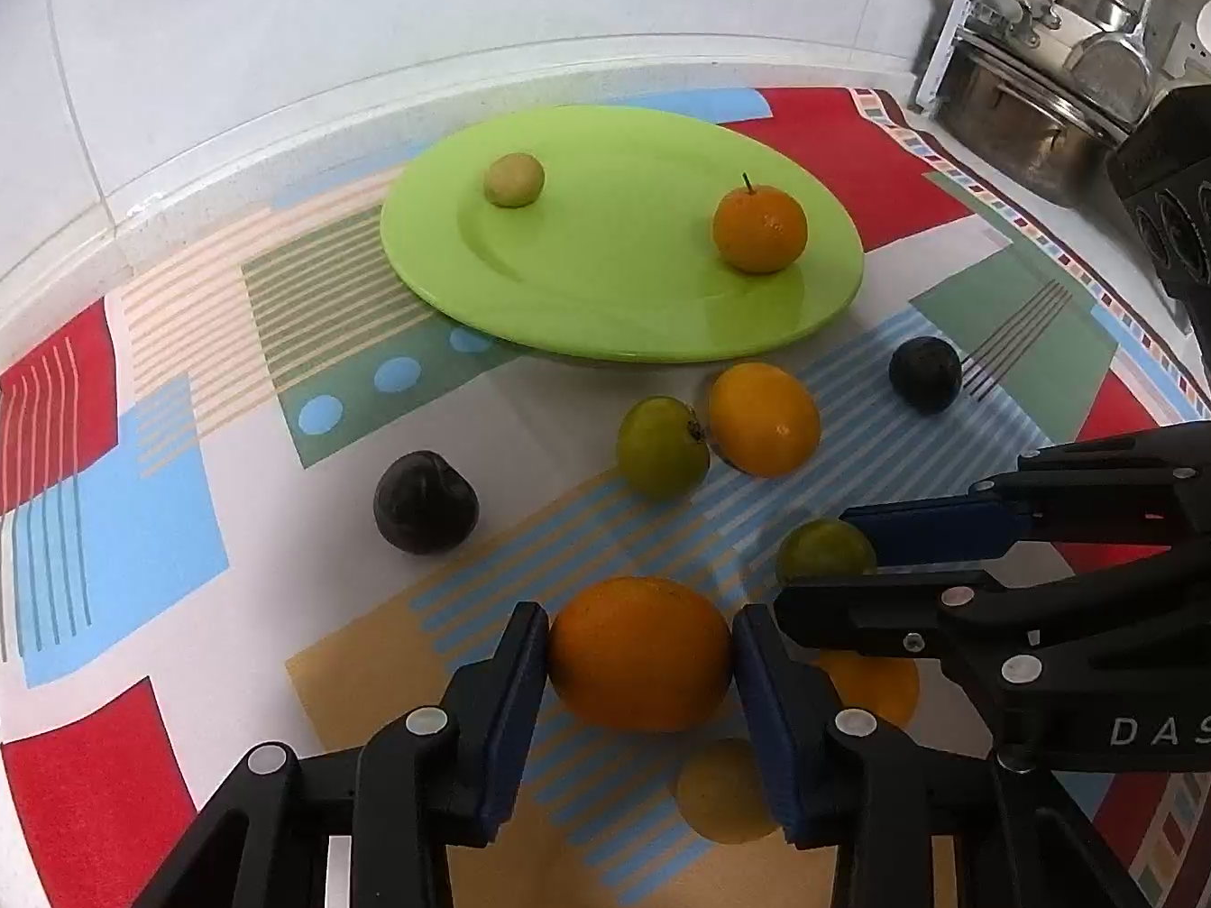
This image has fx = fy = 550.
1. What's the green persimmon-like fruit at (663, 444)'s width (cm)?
It's about 2.6 centimetres across.
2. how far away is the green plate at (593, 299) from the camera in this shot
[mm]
About 201 millimetres from the camera.
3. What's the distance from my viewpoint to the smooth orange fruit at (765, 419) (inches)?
6.1 inches.
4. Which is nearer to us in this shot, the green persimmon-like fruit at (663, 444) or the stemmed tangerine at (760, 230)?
The green persimmon-like fruit is nearer the lens.
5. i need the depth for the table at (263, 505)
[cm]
About 14.6 centimetres from the camera.
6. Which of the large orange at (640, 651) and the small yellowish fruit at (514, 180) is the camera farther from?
It would be the small yellowish fruit.
